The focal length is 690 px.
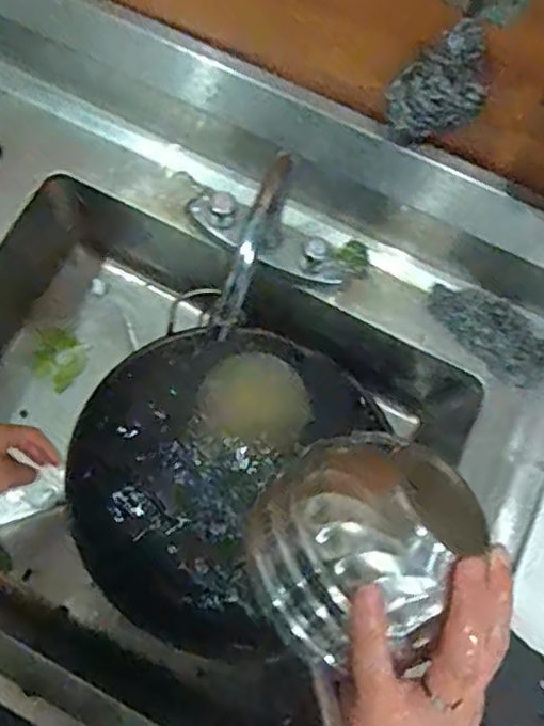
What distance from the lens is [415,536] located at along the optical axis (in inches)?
13.68

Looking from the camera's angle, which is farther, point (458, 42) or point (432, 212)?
point (432, 212)

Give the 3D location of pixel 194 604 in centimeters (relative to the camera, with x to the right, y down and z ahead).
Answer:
(-8.0, 24.2, 69.8)

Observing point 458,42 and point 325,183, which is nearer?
point 458,42

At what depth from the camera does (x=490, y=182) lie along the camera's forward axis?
1.923ft

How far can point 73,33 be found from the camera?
2.207ft

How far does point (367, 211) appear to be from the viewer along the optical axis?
692mm

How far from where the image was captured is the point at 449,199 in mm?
611

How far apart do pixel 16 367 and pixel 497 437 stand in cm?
52.9

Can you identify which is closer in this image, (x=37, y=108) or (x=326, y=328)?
(x=37, y=108)

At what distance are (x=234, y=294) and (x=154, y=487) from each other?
0.324m

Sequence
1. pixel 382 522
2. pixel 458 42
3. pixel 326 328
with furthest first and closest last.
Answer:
pixel 326 328 > pixel 458 42 > pixel 382 522

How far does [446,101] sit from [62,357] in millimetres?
531

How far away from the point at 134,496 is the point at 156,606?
11.0 centimetres

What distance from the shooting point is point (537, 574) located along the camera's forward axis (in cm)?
62.5

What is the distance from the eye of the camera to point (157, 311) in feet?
2.793

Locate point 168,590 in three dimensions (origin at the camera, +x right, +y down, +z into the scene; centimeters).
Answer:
(-10.7, 23.0, 70.1)

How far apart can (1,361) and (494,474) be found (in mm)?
543

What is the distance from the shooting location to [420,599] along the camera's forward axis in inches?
12.90

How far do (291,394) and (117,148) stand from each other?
32.1 centimetres

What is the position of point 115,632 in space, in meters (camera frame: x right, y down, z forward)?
(-0.172, 0.292, 0.748)

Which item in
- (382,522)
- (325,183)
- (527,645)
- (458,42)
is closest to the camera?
(382,522)

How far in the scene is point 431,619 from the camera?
13.09 inches
